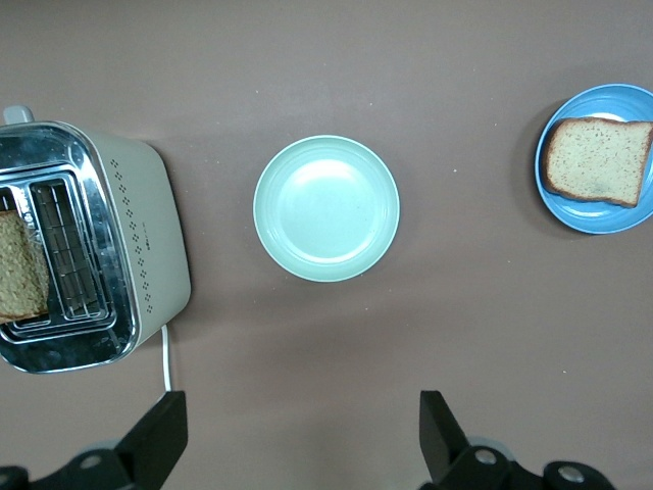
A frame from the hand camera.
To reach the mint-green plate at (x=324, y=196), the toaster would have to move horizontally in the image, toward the right.
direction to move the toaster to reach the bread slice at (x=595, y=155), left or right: right
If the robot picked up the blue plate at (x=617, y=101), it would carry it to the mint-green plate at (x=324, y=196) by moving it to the left in the frame.
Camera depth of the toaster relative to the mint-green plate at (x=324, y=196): closer.
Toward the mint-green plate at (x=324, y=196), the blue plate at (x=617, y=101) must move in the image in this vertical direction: down.
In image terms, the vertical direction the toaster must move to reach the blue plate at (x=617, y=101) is up.
